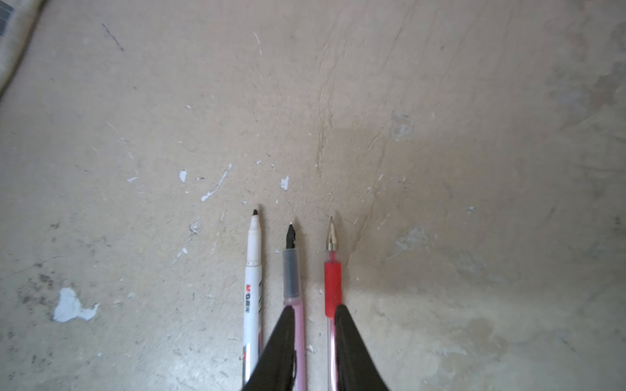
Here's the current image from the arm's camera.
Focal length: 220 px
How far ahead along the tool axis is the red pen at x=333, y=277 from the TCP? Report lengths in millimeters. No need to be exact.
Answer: 35 millimetres.
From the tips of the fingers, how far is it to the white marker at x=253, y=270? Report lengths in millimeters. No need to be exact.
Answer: 53 millimetres.
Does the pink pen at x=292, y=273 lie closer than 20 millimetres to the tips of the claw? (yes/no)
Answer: No.
